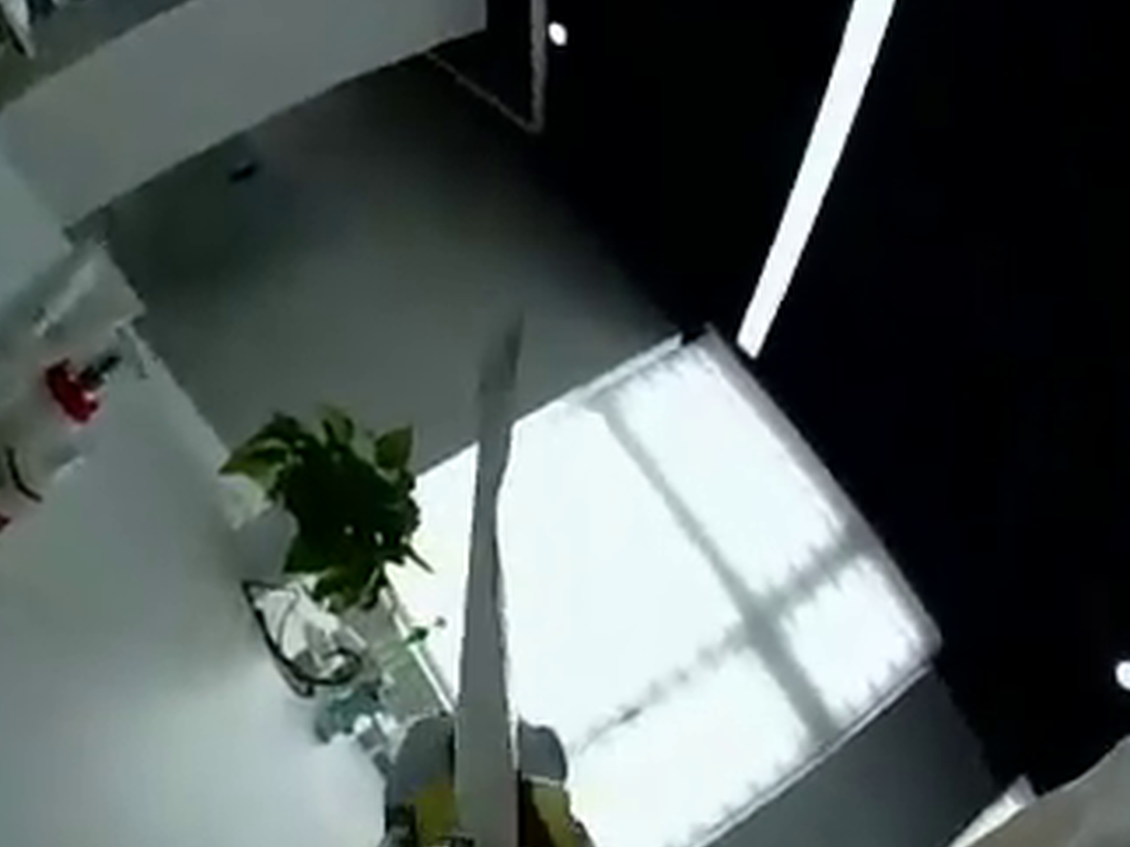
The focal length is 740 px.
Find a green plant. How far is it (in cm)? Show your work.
Location: (341, 477)
Opposite edges: (300, 421), (387, 565)
Size in the image = sqrt((387 - 300)^2 + (565 - 421)^2) = 168 px
Actual size ≈ 30.5 cm
Distance from the camera = focal length * actual size / size in the image = 740 * 30.5 / 168 = 134.3 cm
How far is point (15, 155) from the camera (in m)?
2.157
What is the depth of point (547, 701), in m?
2.584
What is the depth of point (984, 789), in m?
2.394
